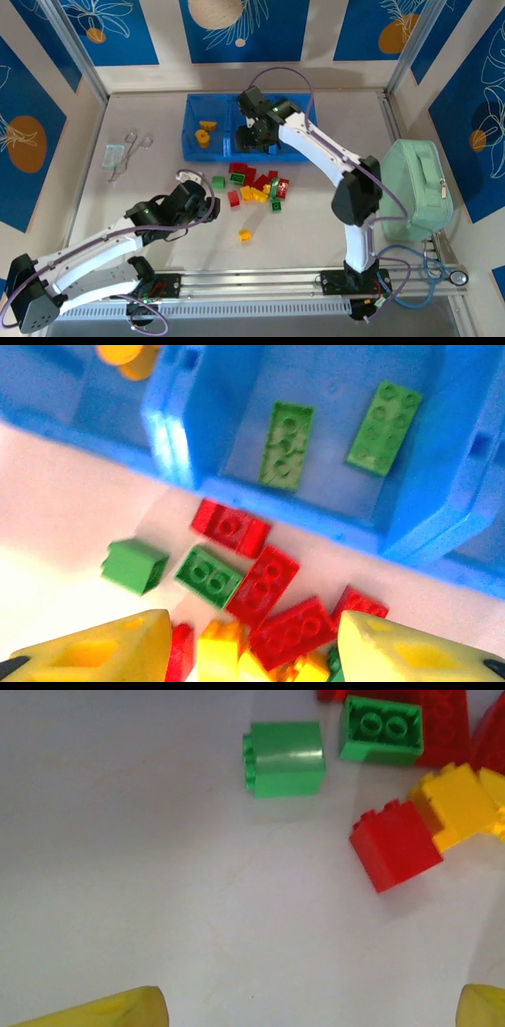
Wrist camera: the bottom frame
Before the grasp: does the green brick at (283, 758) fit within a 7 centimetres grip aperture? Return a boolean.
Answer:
true
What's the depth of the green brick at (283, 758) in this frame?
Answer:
around 20.8 centimetres
